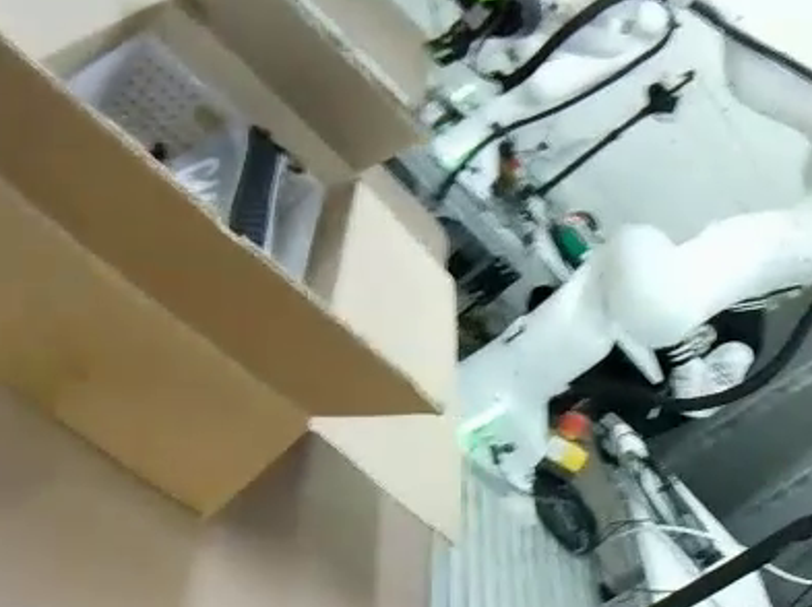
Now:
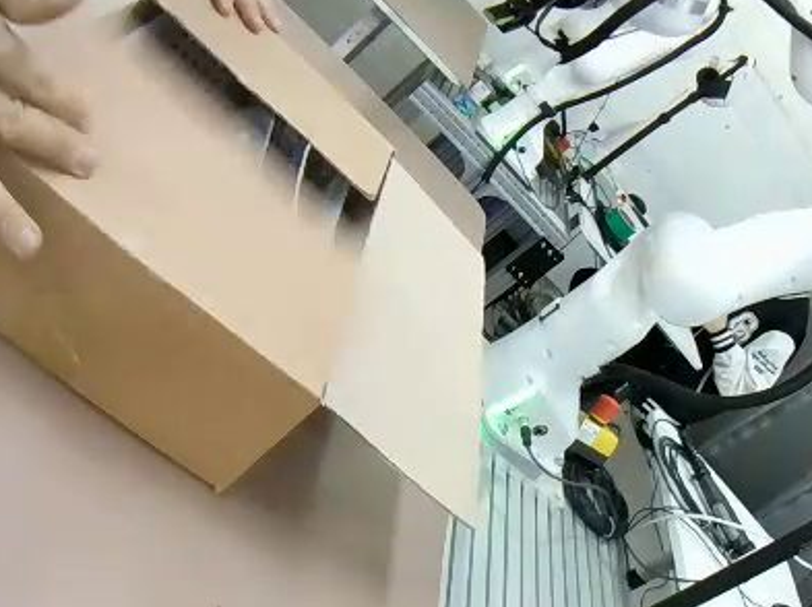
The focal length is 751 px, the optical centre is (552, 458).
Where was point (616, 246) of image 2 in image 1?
[572, 263]
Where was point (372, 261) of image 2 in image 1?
[348, 283]
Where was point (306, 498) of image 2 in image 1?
[291, 521]
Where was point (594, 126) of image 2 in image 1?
[543, 145]
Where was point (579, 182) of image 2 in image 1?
[532, 201]
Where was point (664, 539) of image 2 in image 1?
[634, 552]
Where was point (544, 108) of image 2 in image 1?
[495, 128]
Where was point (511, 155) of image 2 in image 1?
[463, 176]
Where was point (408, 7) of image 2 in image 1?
[360, 31]
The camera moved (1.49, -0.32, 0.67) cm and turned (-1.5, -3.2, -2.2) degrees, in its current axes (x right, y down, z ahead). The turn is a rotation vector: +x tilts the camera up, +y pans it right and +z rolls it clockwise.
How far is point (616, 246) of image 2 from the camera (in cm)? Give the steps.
Same point in image 1: (572, 263)
Lens distortion: small
Corrected for the turn = (572, 263) rotated by (1.5, 3.2, 2.2) degrees = (622, 243)
Disparity in x = 622 - 616 = 6 px, too small to triangulate
Depth by eye ≈ 202.9 cm
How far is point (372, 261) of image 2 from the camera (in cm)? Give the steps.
Same point in image 1: (348, 283)
Lens distortion: too large to triangulate
Depth by eye ≈ 48.2 cm
